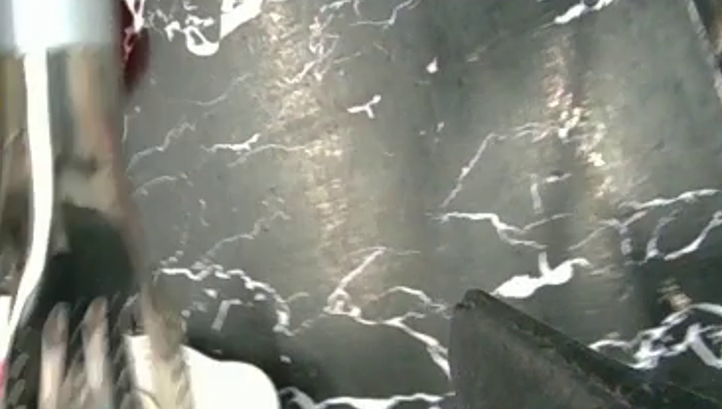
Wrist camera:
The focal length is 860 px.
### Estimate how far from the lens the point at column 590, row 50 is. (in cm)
34.4 cm

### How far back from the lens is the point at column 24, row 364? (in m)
0.170 m

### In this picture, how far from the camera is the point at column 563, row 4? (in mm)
348 mm

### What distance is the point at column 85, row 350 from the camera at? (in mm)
174 mm

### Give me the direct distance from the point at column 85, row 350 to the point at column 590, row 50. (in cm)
24.0 cm

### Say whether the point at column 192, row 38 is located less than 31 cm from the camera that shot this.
no

